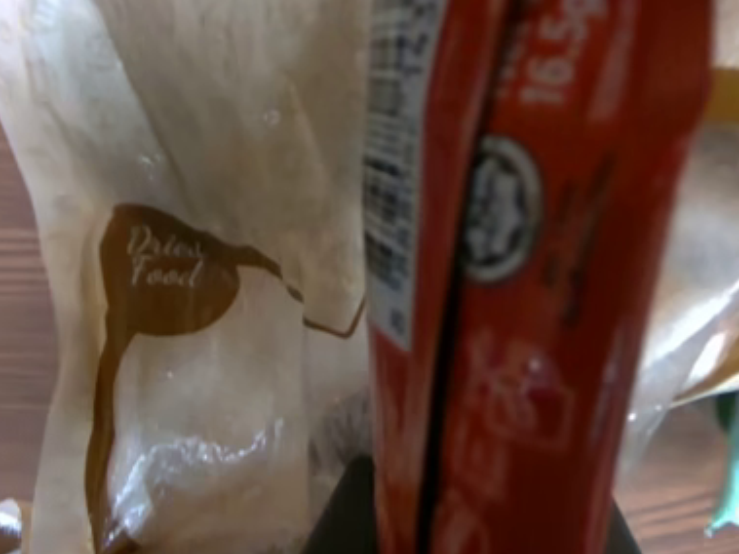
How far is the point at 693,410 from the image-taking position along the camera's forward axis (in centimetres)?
38.0

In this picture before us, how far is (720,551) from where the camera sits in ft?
1.299

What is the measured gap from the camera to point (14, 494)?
0.379 meters

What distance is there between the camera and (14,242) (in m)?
0.356

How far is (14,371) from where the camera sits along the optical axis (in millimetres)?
368

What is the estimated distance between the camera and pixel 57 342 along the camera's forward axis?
14.31 inches

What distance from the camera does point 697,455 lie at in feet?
1.260
